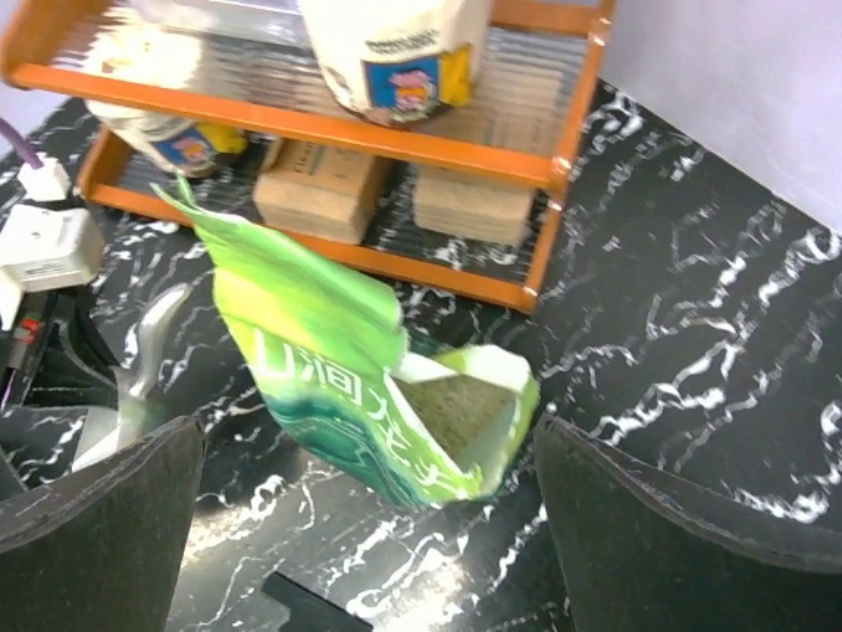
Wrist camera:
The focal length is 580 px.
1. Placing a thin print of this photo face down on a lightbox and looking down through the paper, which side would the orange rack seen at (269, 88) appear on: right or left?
right
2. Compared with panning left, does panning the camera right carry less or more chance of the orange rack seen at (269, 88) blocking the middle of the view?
less
